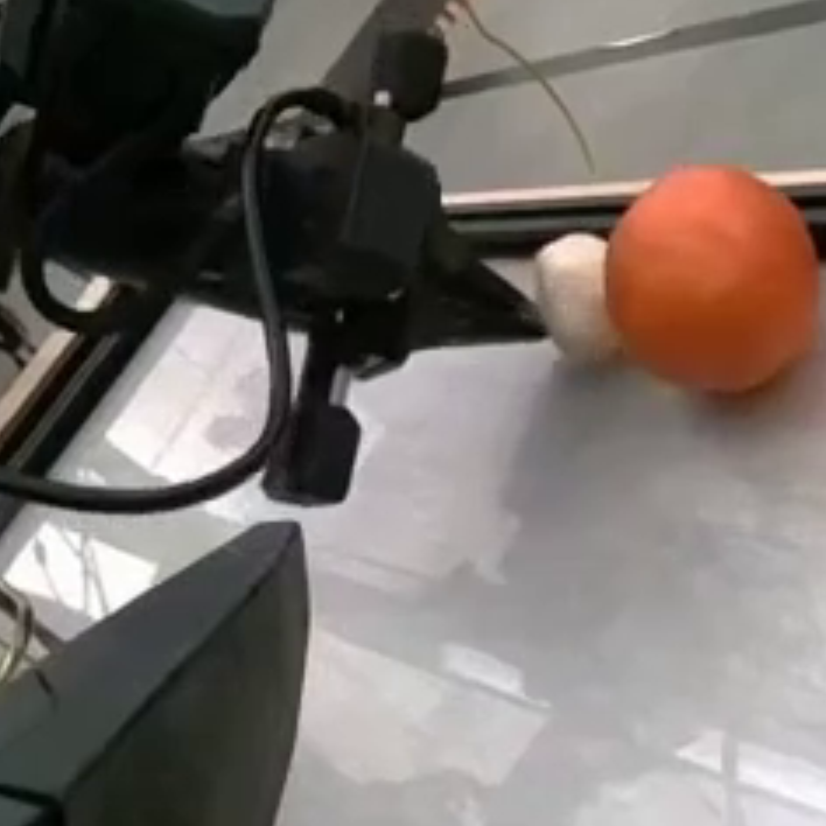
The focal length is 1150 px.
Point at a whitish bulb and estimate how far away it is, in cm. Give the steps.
Location: (575, 257)
Endpoints: (567, 236), (582, 358)
Apparent size = √((582 − 567)² + (358 − 236)²) = 123 px
Physical size ≈ 4.8 cm
Distance from the camera = focal length × physical size / apparent size = 1150 × 4.8 / 123 = 44.9 cm
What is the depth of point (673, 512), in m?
0.38
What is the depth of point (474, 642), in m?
0.40
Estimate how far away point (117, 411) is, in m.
0.73
